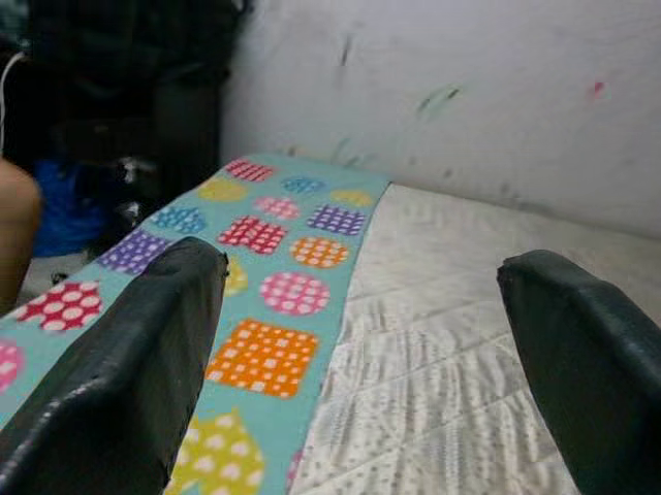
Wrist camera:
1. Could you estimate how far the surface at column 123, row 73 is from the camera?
I'd estimate 97.3 centimetres.
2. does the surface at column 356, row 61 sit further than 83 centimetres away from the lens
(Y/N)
Y
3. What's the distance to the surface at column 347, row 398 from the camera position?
52.2 centimetres from the camera.
